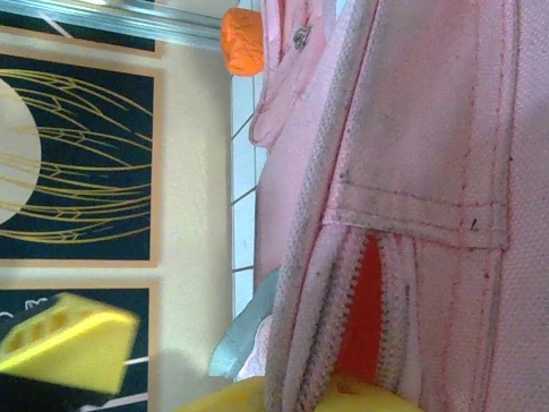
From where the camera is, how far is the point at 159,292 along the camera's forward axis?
27.17 inches

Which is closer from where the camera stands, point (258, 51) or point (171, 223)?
point (258, 51)

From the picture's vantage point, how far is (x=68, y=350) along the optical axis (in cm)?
18.8

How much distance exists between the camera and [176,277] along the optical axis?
70.3 centimetres

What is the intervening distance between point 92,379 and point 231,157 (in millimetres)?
503

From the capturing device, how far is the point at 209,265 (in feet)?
2.380

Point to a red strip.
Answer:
[366,299]

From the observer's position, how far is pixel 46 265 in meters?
0.642

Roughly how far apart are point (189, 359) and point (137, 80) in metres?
0.459

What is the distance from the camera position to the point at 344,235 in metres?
0.081

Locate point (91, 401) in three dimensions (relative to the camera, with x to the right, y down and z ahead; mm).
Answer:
(-91, 97, 216)

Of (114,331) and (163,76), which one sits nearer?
(114,331)

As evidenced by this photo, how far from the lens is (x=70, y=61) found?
71.6 centimetres

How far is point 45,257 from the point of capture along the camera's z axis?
0.645 meters

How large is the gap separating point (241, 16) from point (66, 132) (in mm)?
342

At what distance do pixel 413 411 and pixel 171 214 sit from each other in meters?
0.679

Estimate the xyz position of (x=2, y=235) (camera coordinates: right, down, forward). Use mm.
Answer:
(-386, 43, 630)

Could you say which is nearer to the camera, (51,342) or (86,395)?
(51,342)
